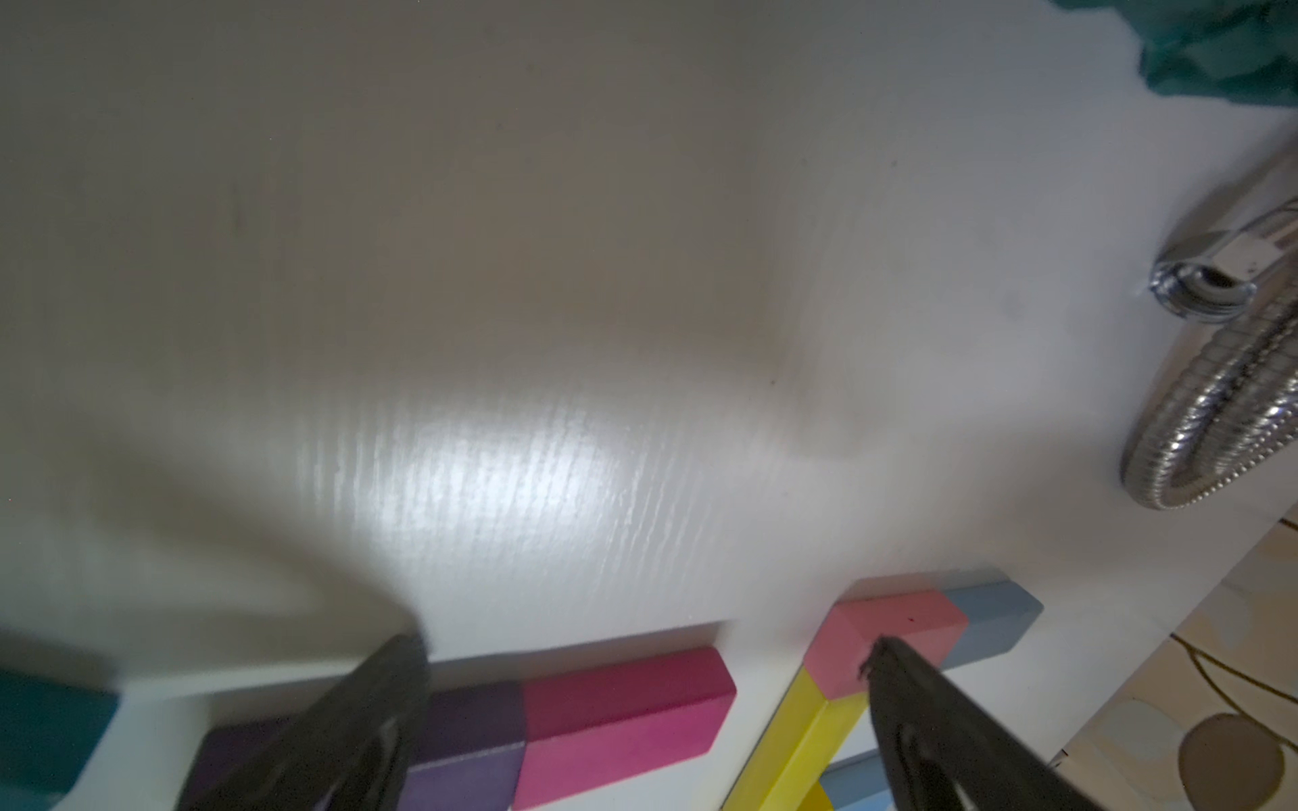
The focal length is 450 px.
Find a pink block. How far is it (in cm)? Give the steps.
Position in the image: (629, 719)
Edges: (608, 666), (629, 776)
Size in the image = sqrt((629 - 608)**2 + (776 - 666)**2) = 112 px
True size ~ 3.0 cm
Distance = focal length * true size / size in the image = 450 * 3.0 / 112 = 12.1 cm
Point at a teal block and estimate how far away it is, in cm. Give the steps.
Position in the image: (998, 606)
Edges: (983, 585), (995, 655)
Size in the image = sqrt((995 - 983)**2 + (655 - 585)**2) = 71 px
True size ~ 3.1 cm
Distance = focal length * true size / size in the image = 450 * 3.1 / 71 = 19.6 cm
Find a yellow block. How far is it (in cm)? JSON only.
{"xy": [804, 736], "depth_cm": 16.4}
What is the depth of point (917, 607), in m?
0.17
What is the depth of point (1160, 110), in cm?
10.7
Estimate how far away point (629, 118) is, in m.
0.07
